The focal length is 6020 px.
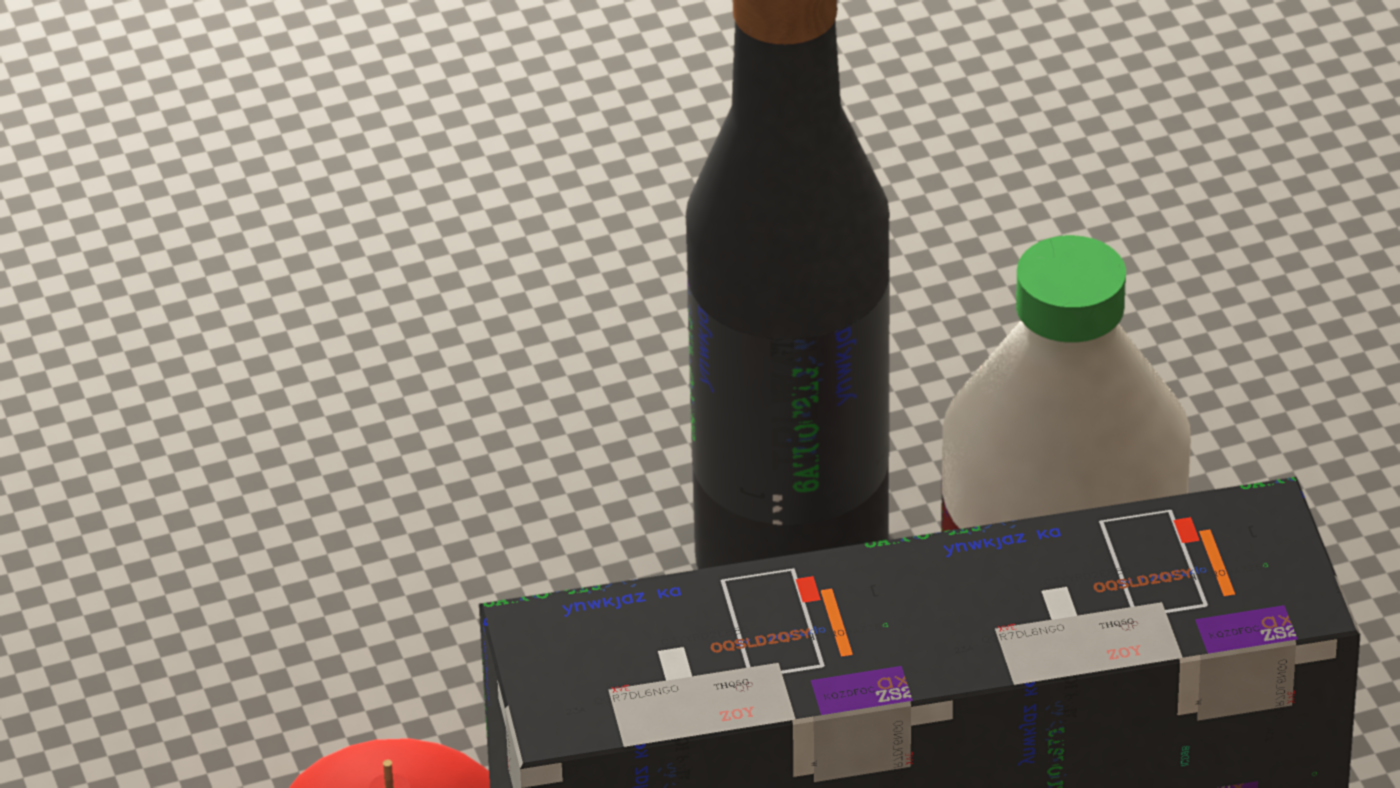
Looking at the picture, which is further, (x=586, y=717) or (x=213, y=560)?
(x=213, y=560)

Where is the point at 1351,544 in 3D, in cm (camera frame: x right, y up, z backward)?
(20.1, -4.6, -185.9)

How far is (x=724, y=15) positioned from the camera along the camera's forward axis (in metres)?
2.06

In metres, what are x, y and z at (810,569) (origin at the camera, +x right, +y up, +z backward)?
(0.026, -0.041, -1.410)

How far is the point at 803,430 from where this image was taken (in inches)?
70.33

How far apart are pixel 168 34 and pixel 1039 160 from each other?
303 mm

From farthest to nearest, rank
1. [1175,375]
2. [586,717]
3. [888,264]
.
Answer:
[1175,375], [888,264], [586,717]

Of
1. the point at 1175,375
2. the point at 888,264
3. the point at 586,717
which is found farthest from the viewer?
the point at 1175,375

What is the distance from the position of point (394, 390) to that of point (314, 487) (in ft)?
0.17

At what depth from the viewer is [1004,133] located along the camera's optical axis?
200.7 centimetres

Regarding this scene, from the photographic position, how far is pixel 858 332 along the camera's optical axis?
1.77 meters

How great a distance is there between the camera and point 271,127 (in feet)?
6.62

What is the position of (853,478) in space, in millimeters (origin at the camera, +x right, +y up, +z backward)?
(46, -25, -1808)

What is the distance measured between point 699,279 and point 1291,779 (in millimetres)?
393

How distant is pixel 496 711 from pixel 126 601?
1.537ft

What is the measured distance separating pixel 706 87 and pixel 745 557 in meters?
0.25

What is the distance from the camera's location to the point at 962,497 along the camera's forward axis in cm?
168.5

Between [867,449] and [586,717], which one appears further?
[867,449]

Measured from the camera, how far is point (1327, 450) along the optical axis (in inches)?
74.42

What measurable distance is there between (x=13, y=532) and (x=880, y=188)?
0.31 m

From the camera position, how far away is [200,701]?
5.965ft

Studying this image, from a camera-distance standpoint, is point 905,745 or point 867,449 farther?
point 867,449

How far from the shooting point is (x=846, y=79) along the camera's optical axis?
202.9 cm
